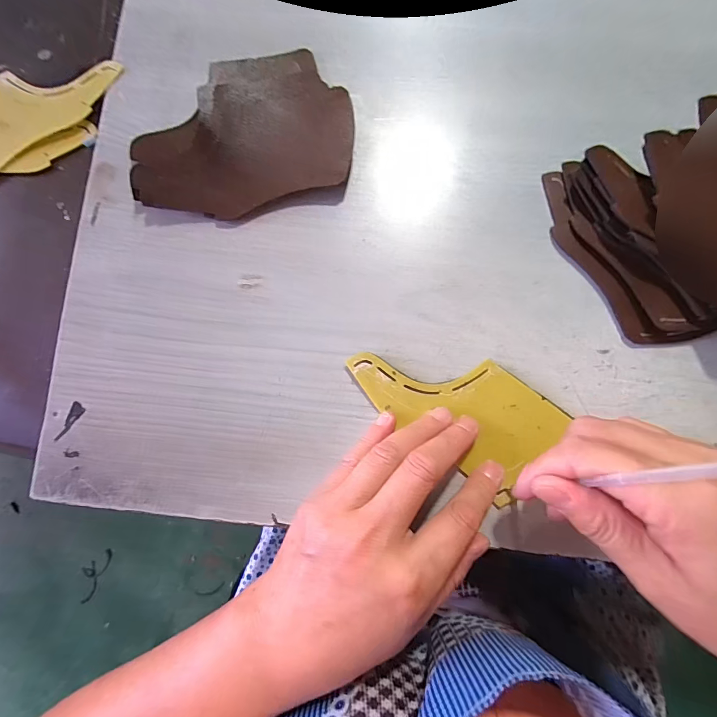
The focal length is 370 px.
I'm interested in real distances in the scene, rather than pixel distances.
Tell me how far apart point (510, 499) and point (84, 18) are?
0.468 meters

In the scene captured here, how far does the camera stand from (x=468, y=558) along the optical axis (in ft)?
0.666

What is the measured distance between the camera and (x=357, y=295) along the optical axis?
24.6cm

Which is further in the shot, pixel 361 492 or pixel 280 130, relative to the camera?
pixel 280 130

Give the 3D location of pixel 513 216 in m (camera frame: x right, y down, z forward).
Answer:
(0.106, -0.097, 0.254)

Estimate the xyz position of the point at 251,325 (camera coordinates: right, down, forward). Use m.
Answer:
(-0.070, -0.022, 0.245)

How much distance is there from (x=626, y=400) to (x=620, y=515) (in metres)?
0.102

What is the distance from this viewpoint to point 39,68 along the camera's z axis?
287 mm

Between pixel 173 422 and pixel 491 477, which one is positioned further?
pixel 173 422

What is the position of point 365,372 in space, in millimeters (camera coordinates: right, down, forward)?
(4, 9, 234)

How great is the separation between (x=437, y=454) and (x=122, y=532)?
115.3 centimetres

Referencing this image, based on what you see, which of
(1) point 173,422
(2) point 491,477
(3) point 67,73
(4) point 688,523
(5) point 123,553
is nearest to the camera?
(4) point 688,523

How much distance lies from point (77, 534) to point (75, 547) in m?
0.039

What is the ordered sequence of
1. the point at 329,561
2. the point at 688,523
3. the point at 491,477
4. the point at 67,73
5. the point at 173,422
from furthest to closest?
the point at 67,73 > the point at 173,422 > the point at 491,477 > the point at 329,561 > the point at 688,523

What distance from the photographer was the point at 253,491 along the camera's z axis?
0.749 ft

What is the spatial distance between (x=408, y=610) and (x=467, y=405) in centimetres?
11.5

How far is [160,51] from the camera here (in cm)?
27.9

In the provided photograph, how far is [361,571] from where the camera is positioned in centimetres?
16.9

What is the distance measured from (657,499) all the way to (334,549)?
0.440 ft

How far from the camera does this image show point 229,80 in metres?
0.257

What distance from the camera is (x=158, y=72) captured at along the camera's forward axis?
27.6 centimetres

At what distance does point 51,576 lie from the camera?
104.4 cm

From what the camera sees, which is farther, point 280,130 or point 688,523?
point 280,130
